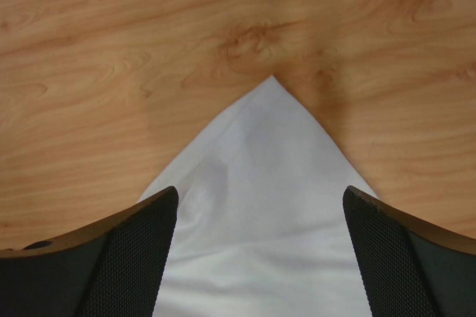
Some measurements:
Relative to the camera, the white cloth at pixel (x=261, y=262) sits at a depth of 24.2 centimeters.
